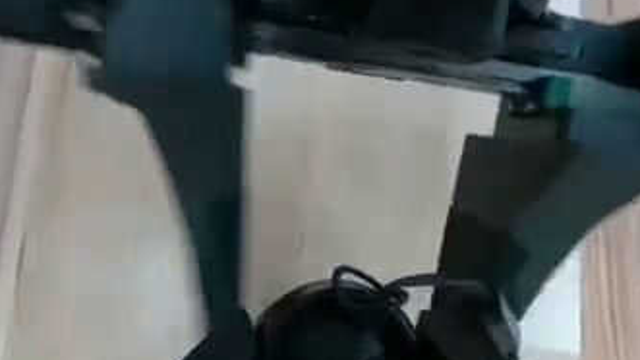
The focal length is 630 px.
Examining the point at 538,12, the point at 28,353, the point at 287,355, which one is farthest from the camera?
the point at 28,353

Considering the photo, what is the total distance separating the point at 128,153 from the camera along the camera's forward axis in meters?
0.21

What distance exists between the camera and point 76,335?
0.19m

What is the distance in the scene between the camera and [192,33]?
0.368 feet

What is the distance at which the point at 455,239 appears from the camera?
15.8 centimetres

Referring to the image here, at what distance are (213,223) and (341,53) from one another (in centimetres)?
4.4

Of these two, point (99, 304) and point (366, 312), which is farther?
point (99, 304)

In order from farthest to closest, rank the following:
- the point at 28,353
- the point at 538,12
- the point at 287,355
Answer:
the point at 28,353
the point at 538,12
the point at 287,355

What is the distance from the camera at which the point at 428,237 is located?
208 millimetres

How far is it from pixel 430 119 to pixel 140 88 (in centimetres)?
12.7

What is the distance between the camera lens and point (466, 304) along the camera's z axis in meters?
0.14

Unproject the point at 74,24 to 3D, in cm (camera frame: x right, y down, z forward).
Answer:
(-4.4, -2.8, 11.2)

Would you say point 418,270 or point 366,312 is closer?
point 366,312

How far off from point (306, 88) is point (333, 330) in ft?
0.45

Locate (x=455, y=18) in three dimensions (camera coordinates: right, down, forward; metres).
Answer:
(0.024, -0.029, 0.118)

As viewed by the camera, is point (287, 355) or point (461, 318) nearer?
point (287, 355)

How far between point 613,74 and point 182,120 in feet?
0.30

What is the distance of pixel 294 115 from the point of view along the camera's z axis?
0.22 m

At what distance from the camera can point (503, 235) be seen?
134 millimetres

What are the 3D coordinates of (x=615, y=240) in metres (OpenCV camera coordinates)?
(0.098, 0.020, 0.211)

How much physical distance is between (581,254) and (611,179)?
0.310 feet

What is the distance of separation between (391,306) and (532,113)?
2.49 inches

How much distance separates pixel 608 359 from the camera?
0.20 meters
